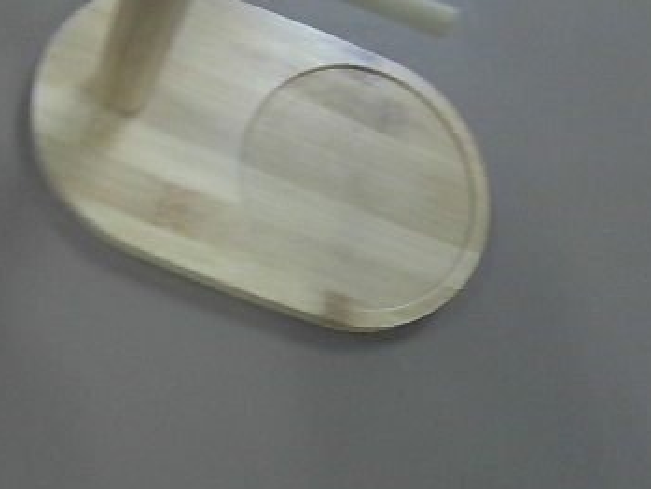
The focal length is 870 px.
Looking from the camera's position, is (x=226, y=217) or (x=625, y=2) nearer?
(x=226, y=217)

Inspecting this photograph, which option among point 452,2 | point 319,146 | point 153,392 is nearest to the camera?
point 153,392

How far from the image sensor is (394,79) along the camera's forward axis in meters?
0.430

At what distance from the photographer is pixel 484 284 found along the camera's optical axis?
428 millimetres

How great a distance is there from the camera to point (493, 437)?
405 mm

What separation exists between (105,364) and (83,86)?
0.118m

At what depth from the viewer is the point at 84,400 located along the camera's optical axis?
340 mm

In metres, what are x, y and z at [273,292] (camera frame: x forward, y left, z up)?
(0.375, 0.023, -0.021)

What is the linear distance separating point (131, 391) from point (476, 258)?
0.175m

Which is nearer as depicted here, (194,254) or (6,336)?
(6,336)

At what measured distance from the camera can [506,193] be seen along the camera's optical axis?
45.0 centimetres

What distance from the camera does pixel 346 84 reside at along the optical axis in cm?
42.0

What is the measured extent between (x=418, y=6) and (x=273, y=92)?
14.6 centimetres

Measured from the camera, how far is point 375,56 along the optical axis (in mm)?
430

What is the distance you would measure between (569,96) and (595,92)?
0.019 m

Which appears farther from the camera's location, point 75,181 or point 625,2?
point 625,2

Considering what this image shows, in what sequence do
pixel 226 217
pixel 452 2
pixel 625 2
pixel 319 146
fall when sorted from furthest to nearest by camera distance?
pixel 625 2 → pixel 452 2 → pixel 319 146 → pixel 226 217

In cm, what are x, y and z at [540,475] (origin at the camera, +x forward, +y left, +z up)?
(40.9, -10.2, -11.0)

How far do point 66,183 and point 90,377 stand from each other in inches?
3.13

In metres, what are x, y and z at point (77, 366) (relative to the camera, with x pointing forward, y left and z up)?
(0.343, 0.099, -0.049)

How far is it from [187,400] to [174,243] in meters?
0.066

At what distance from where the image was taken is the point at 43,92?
363mm

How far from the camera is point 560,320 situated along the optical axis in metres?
0.440
